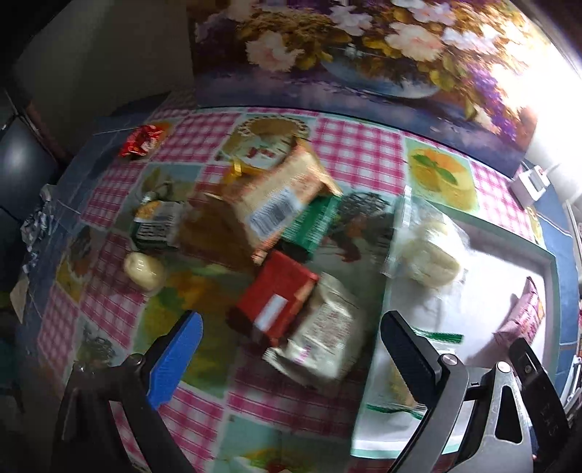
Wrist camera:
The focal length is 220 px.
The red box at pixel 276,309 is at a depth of 6.4 in.
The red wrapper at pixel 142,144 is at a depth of 10.8 in.
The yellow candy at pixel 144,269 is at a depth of 7.2 in.
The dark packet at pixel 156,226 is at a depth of 7.9 in.
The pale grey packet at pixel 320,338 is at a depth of 6.1 in.
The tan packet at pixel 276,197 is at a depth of 6.2 in.
